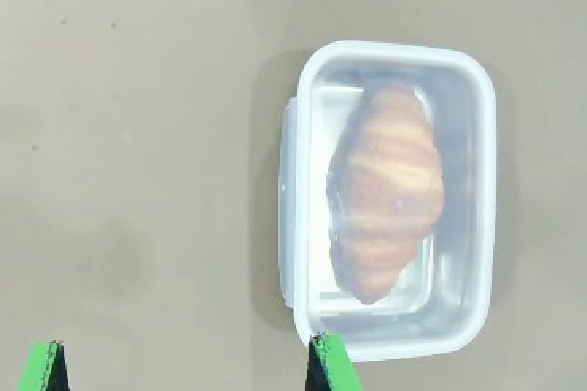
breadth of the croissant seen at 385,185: 8 centimeters
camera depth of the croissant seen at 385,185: 38 centimeters
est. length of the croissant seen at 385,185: 14 centimeters
